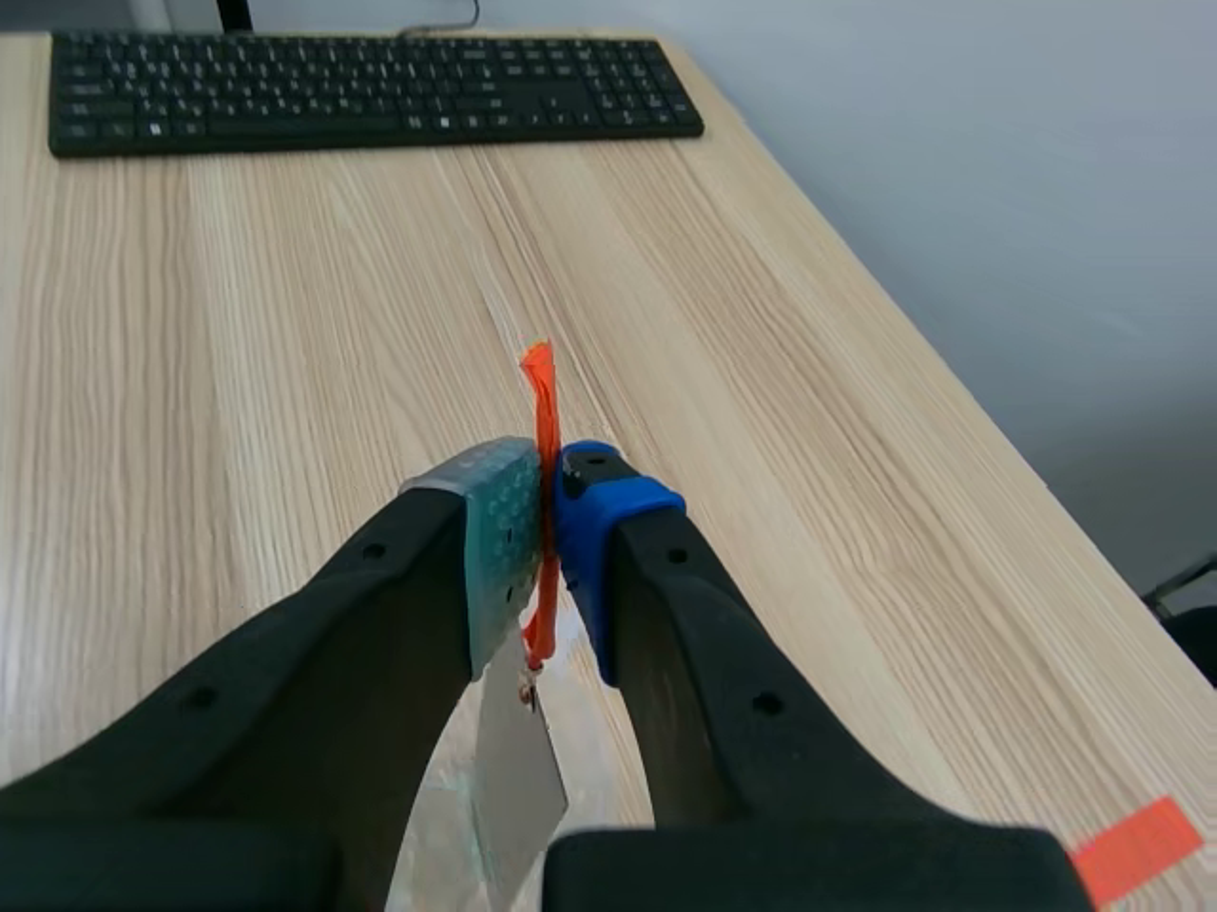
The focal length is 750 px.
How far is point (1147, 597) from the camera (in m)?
0.762
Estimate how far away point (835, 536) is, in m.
0.365
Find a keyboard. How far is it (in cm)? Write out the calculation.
Location: (360, 86)
Endpoints: (50, 95), (687, 95)
Apparent size = 687 - 50 = 637 px
Physical size ≈ 41.7 cm
Distance = focal length * physical size / apparent size = 750 * 41.7 / 637 = 49.1 cm
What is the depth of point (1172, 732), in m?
0.333
